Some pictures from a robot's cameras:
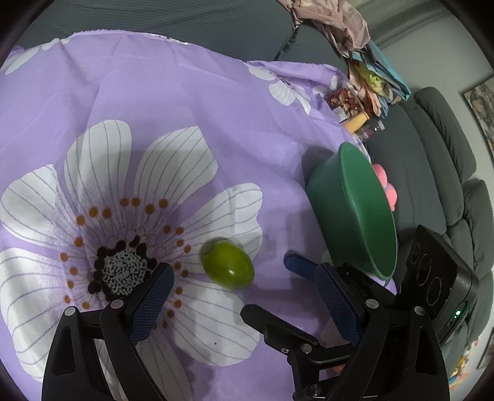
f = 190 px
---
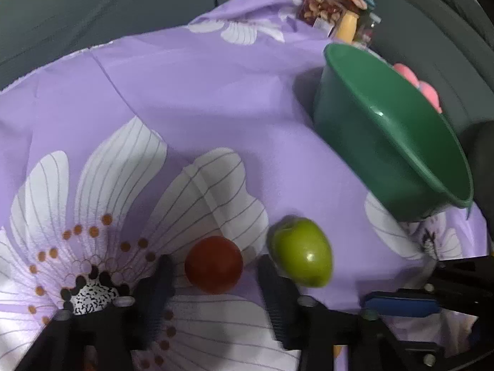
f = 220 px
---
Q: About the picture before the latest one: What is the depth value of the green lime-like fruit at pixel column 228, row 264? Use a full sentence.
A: The green lime-like fruit at pixel column 228, row 264 appears at a camera distance of 12.9 centimeters.
